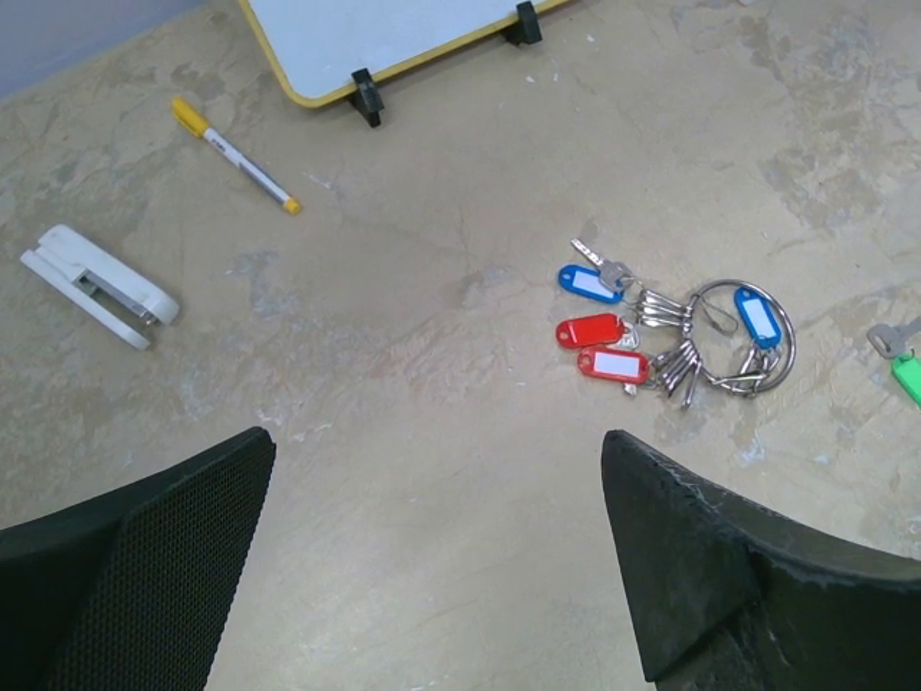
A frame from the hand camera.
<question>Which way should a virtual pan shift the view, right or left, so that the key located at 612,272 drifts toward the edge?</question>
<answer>Left</answer>
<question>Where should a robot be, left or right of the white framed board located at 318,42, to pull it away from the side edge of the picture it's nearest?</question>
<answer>Right</answer>
